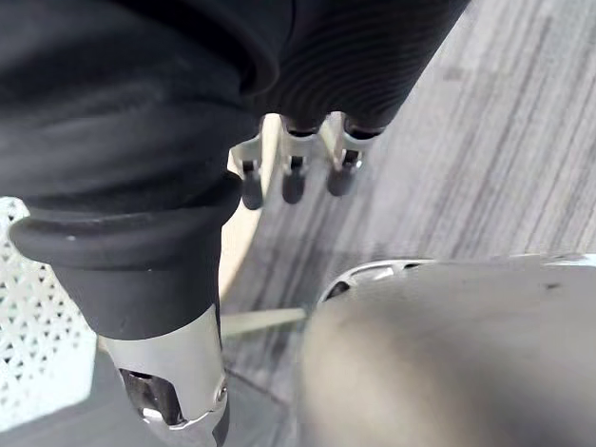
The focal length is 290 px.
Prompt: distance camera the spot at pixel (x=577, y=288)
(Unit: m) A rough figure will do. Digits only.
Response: 0.10

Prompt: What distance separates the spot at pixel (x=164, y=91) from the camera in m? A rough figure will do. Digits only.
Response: 0.04

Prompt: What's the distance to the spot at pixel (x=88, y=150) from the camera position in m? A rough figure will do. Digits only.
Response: 0.04

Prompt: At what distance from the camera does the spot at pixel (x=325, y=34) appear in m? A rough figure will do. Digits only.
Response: 0.06

